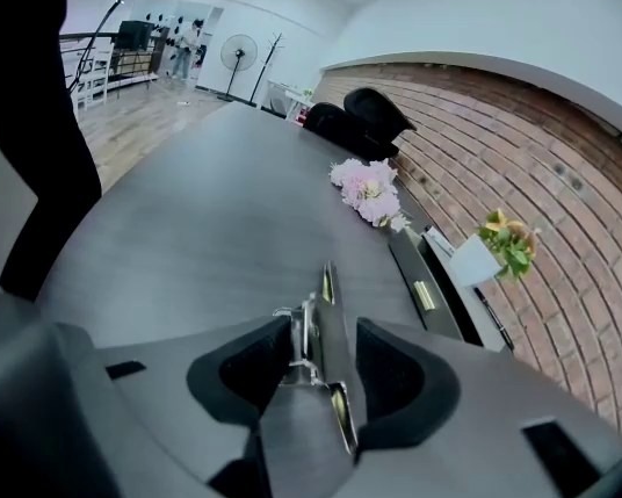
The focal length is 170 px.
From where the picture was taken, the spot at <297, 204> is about 243 mm away.
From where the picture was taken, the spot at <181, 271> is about 119 mm away.
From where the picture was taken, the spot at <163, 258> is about 116 mm away.
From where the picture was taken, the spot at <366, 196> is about 297 mm away.
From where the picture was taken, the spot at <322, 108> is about 520 mm away.
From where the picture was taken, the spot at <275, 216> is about 207 mm away.
